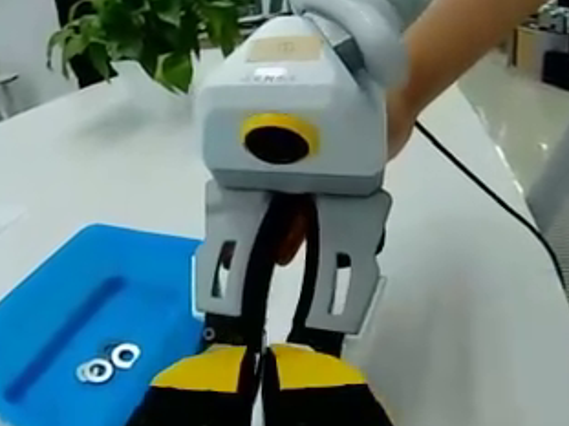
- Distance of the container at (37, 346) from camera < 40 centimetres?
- Yes.
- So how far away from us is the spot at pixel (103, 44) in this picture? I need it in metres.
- 0.591 metres.
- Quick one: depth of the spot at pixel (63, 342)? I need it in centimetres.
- 23.4 centimetres.
